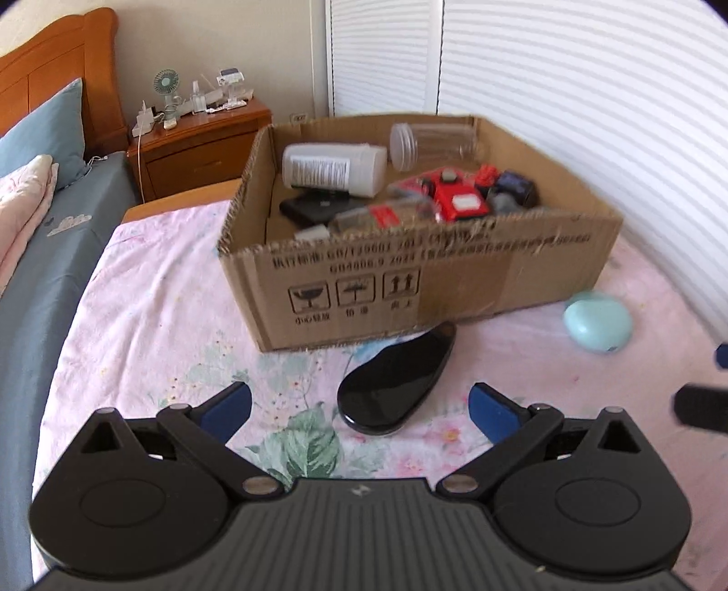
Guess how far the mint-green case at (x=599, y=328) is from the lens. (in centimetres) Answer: Around 18.4 centimetres
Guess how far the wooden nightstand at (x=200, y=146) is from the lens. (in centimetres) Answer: Around 86.9 centimetres
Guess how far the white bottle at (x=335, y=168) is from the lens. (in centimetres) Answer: Around 26.4 centimetres
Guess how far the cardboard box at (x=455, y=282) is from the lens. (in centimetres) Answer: Around 18.2 centimetres
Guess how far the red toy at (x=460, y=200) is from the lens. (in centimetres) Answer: Around 20.2 centimetres
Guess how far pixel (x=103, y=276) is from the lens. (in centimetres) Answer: Around 25.5 centimetres
